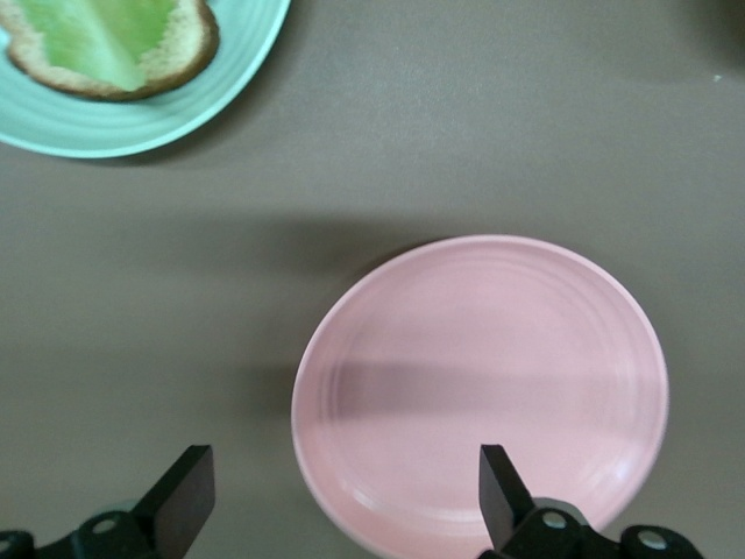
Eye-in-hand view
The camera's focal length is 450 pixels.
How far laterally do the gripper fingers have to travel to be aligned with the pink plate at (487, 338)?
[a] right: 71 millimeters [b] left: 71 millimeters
a
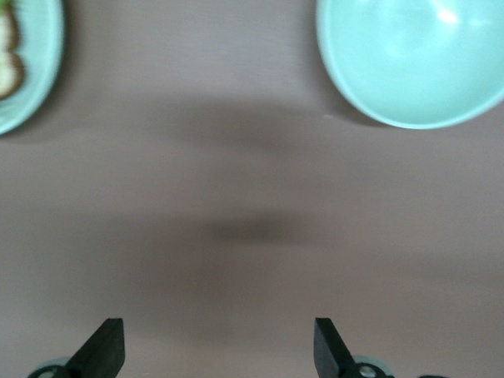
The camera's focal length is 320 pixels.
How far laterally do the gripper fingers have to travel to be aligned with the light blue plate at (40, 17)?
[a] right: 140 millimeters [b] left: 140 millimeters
b
